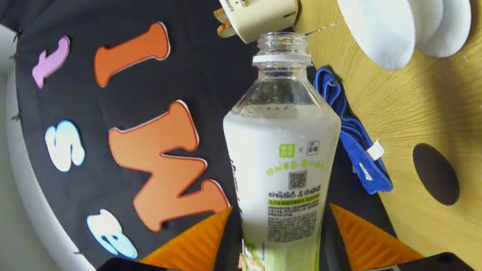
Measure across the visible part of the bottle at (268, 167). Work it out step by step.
Actual span ≈ 4.6 cm
Edge pixels: (232, 162), (329, 176)
Apparent span = √((329 - 232)² + (176 - 162)²) = 98 px
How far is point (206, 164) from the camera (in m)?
0.58
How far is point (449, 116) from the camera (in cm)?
19.0
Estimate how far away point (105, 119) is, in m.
0.63
